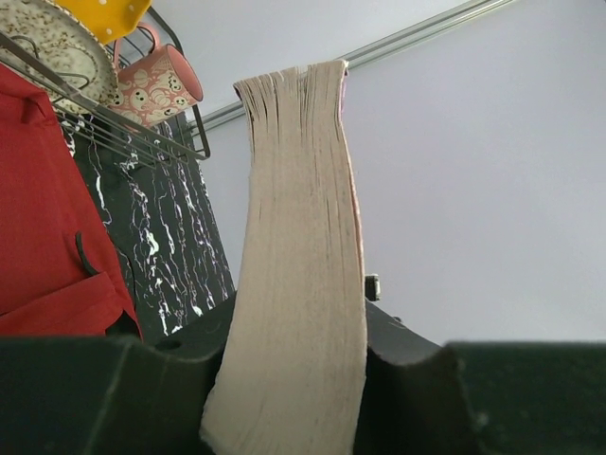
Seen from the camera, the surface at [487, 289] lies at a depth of 75.8 centimetres.
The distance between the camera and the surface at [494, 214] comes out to 76.8 centimetres.
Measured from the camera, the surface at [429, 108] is 81.8 centimetres away.
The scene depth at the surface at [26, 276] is 25.9 centimetres.
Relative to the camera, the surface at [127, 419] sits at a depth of 3.7 centimetres.
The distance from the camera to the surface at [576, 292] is 72.4 centimetres.
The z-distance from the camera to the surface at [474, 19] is 82.2 centimetres.
